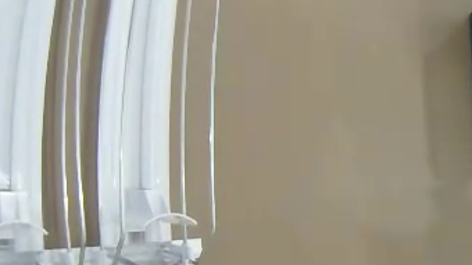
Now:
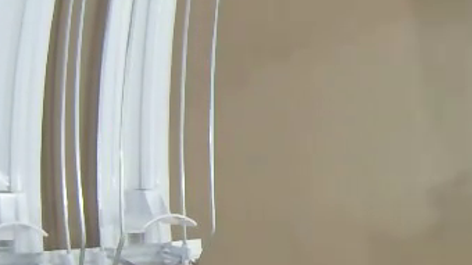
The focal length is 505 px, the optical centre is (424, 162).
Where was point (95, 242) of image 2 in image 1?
[95, 240]
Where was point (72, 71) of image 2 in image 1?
[73, 70]
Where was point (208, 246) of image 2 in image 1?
[209, 245]
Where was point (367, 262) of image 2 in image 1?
[367, 262]
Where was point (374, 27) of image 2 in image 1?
[374, 27]
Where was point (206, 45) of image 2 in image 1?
[206, 44]
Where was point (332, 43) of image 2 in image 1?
[333, 43]
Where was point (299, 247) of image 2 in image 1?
[299, 247]
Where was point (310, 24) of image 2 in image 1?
[310, 24]
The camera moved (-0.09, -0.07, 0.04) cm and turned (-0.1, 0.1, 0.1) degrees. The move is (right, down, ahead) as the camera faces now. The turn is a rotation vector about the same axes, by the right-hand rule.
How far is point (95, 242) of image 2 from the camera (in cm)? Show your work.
In image 1: (95, 240)
Lens distortion: too large to triangulate
Estimated depth ≈ 33.5 cm
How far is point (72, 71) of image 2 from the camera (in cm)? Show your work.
In image 1: (73, 70)
Lens distortion: too large to triangulate
Estimated depth ≈ 32.3 cm
